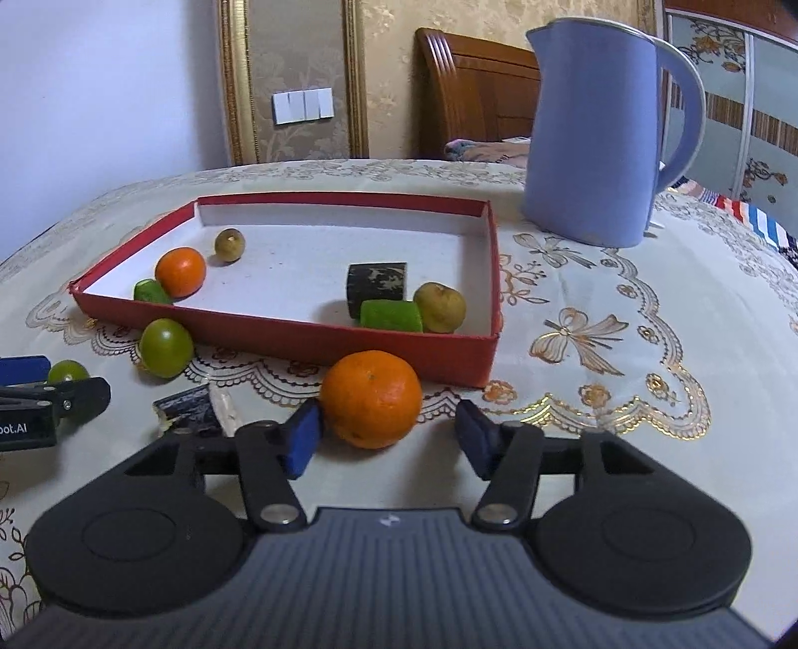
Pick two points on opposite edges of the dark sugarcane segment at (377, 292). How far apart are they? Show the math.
True span: about 3.3 cm
Endpoints: (345, 292), (405, 292)
Span in the image = 405 - 345 = 60 px
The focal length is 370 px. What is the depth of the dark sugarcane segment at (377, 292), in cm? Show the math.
Depth = focal length * true span / span in the image = 370 * 3.3 / 60 = 20.4 cm
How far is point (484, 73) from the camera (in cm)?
109.9
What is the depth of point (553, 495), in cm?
12.4
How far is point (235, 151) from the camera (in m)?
0.857
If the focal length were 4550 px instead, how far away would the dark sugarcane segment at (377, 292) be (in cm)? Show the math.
Depth = focal length * true span / span in the image = 4550 * 3.3 / 60 = 250.2 cm
